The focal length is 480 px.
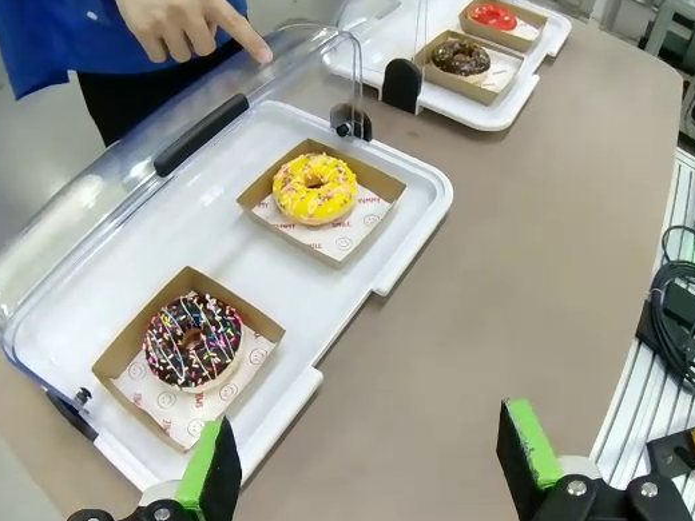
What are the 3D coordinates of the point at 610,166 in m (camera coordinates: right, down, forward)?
(0.371, -0.135, 0.607)

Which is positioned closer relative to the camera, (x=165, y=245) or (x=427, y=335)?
(x=427, y=335)

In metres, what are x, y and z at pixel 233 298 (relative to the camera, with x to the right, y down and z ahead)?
(-0.108, 0.036, 0.448)

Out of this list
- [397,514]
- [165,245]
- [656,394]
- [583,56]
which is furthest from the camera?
[583,56]

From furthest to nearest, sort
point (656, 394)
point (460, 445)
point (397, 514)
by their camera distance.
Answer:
1. point (656, 394)
2. point (460, 445)
3. point (397, 514)

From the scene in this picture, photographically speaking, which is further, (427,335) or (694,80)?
(694,80)

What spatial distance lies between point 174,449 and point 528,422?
0.35 meters

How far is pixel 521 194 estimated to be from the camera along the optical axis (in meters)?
0.57

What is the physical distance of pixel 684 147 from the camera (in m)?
1.94

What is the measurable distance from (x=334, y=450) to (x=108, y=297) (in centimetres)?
28.9

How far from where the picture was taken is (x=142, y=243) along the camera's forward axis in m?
0.52

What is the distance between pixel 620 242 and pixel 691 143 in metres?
2.07

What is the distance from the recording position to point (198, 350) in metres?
0.41

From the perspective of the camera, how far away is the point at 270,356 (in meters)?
0.44

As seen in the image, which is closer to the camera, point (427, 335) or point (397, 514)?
point (397, 514)

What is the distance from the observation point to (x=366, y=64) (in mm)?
641

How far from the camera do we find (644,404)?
560 millimetres

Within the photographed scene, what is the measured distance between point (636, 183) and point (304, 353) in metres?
0.51

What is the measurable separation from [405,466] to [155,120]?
1.194ft

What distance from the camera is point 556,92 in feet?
2.29

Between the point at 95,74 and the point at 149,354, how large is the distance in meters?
0.51

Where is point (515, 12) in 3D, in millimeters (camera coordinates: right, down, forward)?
(323, -482, 816)

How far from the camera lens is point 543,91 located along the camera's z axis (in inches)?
27.52
